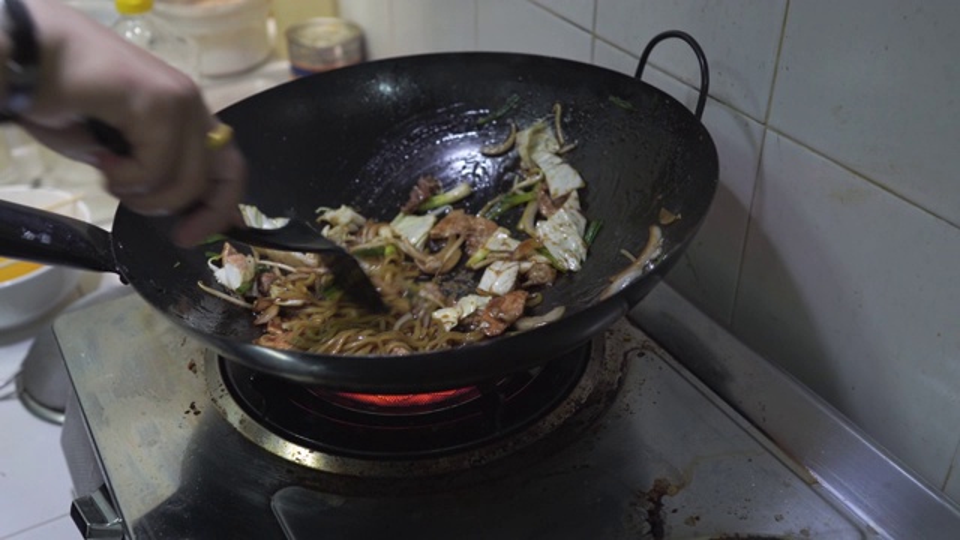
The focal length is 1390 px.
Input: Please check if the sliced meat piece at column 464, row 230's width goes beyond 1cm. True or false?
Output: True.
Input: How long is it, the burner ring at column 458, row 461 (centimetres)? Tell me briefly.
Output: close to 20.3cm
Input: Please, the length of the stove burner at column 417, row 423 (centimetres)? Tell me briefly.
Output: 21.3cm or so.
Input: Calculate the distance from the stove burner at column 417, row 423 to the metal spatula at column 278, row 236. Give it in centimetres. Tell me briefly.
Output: Just about 13.4cm.
